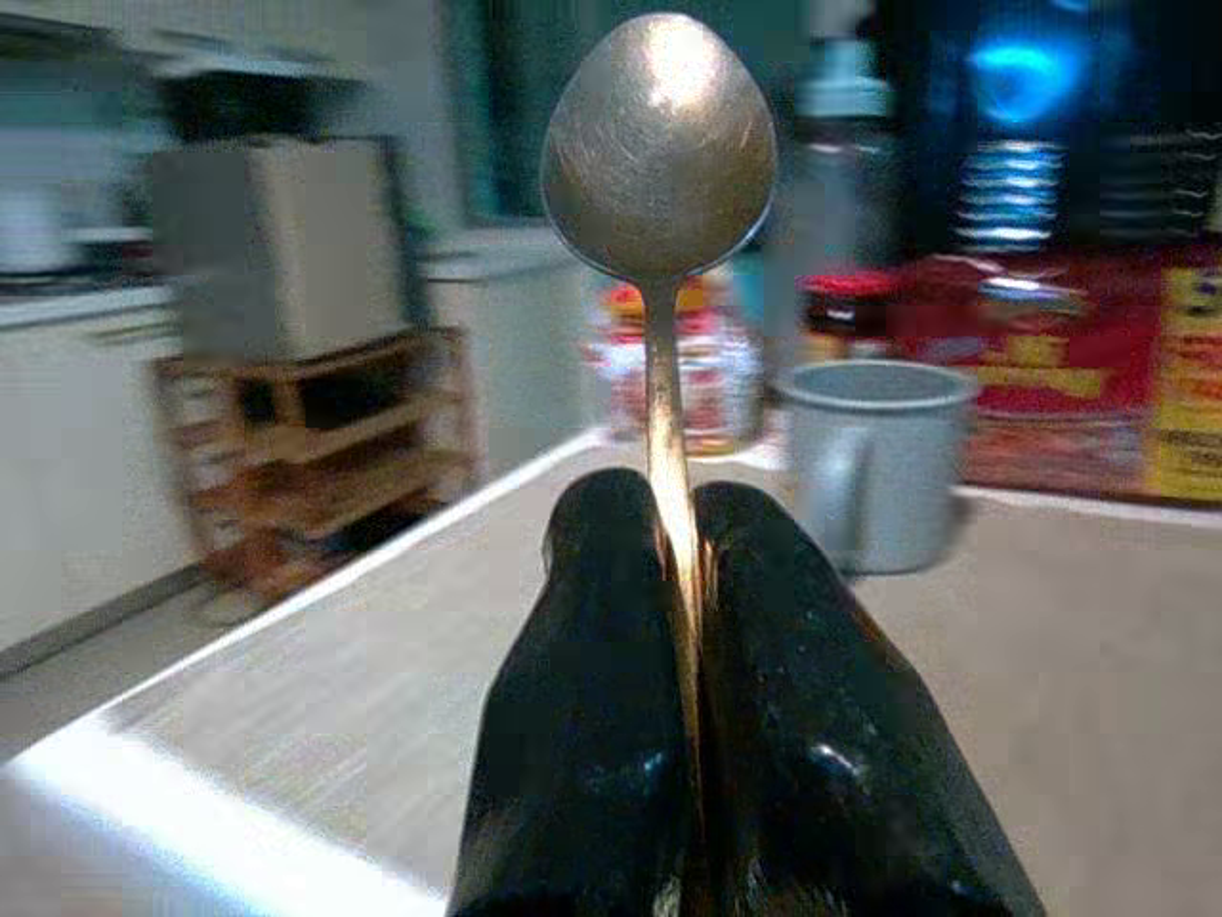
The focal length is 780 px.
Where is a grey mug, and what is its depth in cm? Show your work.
Pixel: (875, 461)
Endpoints: (787, 467), (959, 467)
Size in pixels = 959 - 787 = 172 px
Actual size ≈ 7.1 cm
Distance = focal length · actual size / size in pixels = 780 · 7.1 / 172 = 32.2 cm
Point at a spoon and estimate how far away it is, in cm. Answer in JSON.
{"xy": [657, 144], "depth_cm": 12.6}
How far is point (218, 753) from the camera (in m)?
0.237
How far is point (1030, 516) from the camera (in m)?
0.389
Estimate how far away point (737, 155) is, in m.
0.127
